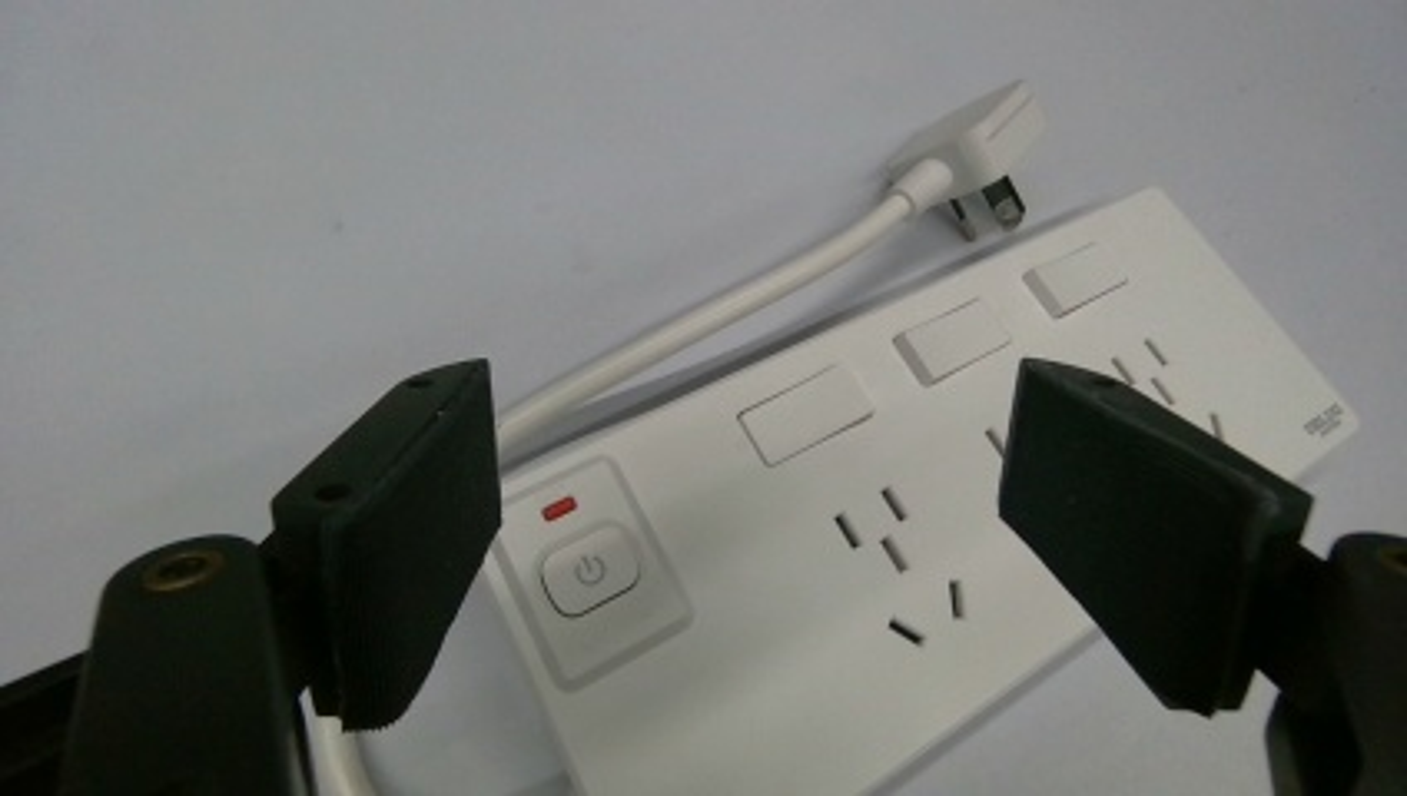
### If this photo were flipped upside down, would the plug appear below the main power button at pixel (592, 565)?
yes

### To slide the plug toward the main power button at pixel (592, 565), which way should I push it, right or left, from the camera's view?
left

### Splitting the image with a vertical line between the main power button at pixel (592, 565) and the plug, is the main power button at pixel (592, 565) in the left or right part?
left

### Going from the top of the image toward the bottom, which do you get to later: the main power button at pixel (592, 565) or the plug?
the main power button

